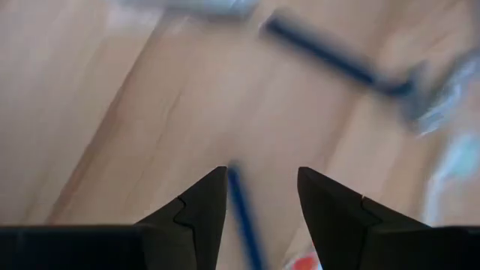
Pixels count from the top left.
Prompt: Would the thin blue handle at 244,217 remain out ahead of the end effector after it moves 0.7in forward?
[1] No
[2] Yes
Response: 2

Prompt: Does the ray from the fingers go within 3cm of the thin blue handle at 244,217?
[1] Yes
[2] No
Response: 2

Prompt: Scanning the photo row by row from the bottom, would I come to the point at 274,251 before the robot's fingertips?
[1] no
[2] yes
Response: 2

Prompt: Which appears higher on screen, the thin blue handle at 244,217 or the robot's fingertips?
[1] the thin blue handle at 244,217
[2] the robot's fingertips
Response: 2

